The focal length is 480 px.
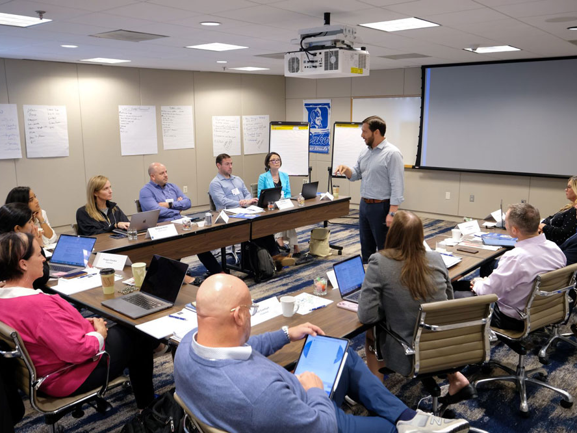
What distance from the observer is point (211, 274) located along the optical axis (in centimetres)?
530

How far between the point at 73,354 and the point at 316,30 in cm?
309

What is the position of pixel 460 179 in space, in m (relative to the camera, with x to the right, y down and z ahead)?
(2.90, -0.62, 8.10)

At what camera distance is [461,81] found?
25.4ft

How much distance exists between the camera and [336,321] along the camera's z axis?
2.51 meters

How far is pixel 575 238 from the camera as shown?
11.1ft

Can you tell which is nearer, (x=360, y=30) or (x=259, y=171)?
(x=360, y=30)

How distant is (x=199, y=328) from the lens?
159cm

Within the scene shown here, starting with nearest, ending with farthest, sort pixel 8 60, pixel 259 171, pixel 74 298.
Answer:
pixel 74 298, pixel 8 60, pixel 259 171

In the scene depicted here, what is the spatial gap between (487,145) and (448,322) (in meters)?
6.08

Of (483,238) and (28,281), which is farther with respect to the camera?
(483,238)

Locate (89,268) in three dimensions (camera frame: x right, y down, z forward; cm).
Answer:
(-140, 36, 339)

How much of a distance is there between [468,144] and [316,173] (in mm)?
3118

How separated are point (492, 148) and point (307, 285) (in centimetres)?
441

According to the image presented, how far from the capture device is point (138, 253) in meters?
4.07

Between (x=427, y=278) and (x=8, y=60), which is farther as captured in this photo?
(x=8, y=60)

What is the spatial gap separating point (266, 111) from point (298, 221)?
4.71 m

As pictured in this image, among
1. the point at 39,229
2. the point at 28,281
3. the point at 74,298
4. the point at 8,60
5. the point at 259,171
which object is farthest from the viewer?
the point at 259,171

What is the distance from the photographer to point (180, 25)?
4.25 m

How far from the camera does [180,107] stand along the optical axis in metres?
8.47

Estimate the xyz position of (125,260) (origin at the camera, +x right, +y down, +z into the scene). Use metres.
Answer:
(-1.13, 0.30, 3.33)

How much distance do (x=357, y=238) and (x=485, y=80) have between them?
10.6 feet

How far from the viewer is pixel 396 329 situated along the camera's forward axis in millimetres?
2450
